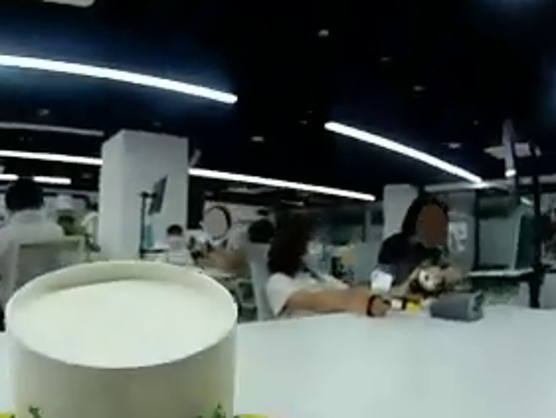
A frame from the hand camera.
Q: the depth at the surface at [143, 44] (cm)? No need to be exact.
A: That's 324 cm.
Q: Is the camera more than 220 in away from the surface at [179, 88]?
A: No.
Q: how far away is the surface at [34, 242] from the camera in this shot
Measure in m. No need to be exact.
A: Roughly 1.94 m.
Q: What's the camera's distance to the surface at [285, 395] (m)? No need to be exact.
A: It's about 0.59 m away.
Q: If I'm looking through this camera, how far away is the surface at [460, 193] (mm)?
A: Around 6424 mm.
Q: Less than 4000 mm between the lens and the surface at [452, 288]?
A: Yes.
